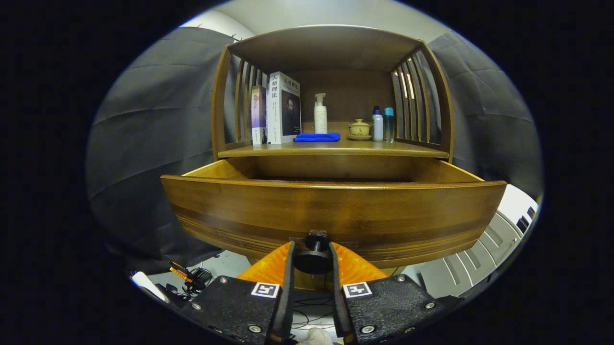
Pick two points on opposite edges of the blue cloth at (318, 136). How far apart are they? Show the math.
Physical size ~ 14.2 cm
Edge pixels: (295, 137), (340, 136)
Apparent size = sqrt((340 - 295)**2 + (137 - 136)**2) = 45 px
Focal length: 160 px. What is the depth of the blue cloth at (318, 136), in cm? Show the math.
Distance from the camera = focal length * physical size / apparent size = 160 * 14.2 / 45 = 50.5 cm
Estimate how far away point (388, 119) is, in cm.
46.5
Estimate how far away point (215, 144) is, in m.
0.32
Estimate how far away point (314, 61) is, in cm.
44.2
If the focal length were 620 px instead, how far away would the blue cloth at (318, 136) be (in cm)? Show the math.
Distance from the camera = focal length * physical size / apparent size = 620 * 14.2 / 45 = 195.6 cm
